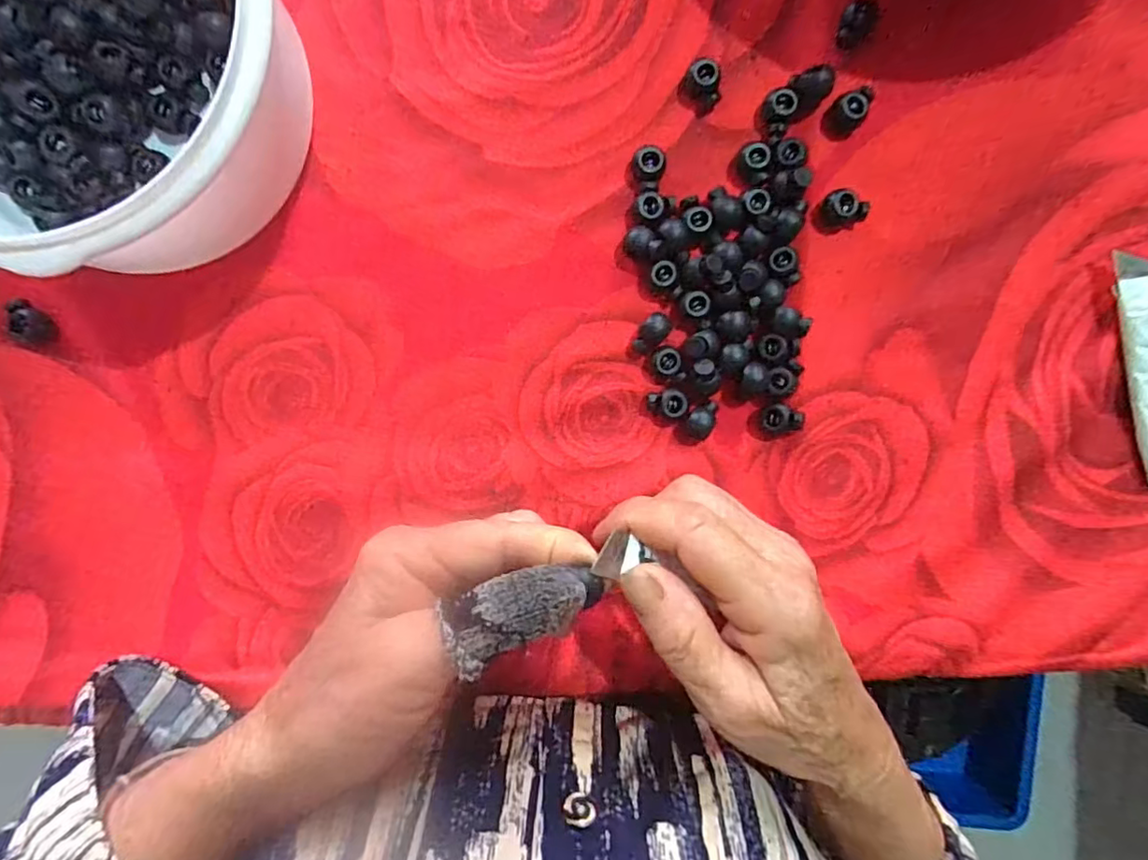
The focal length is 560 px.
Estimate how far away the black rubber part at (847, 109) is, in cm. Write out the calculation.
Edge pixels: (824, 133), (873, 90)
Physical span: about 2.9 cm
Span in the image = sqrt((873 - 824)^2 + (133 - 90)^2) = 65 px
Distance from the camera = focal length * physical span / span in the image = 560 * 2.9 / 65 = 25.0 cm
